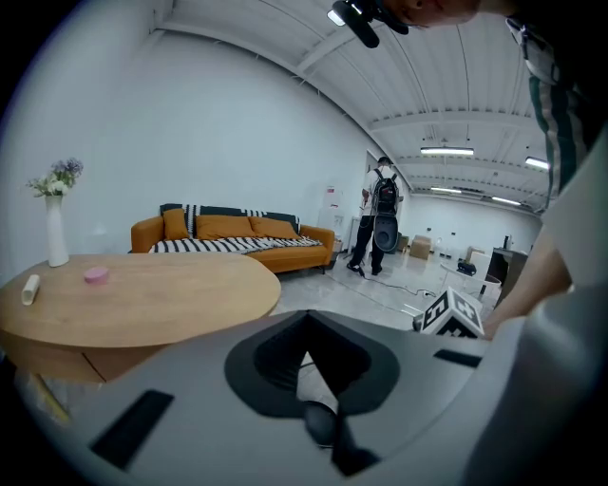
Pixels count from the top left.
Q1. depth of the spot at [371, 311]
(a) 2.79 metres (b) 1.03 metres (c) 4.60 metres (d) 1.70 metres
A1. b

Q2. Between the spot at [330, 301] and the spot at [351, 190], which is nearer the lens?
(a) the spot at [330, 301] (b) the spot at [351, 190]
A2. a

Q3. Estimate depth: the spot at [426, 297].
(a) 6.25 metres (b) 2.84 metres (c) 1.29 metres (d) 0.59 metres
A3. c

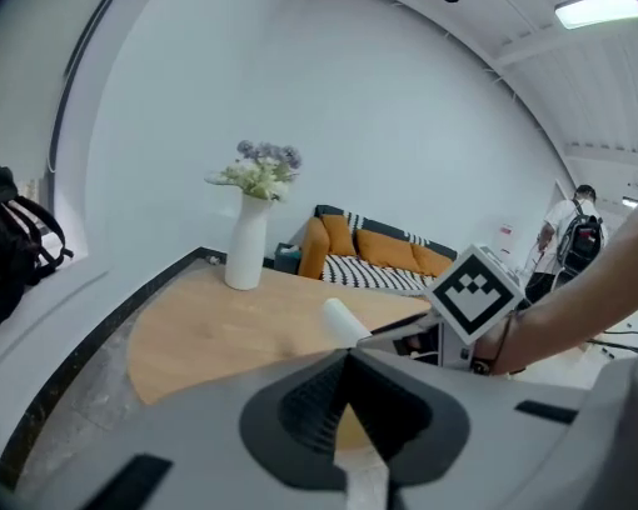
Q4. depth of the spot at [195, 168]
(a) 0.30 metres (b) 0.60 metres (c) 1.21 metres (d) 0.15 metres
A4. c

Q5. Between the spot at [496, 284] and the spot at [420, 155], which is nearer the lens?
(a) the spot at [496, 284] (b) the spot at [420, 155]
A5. a

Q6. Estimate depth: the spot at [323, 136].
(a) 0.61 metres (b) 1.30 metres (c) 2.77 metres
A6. b

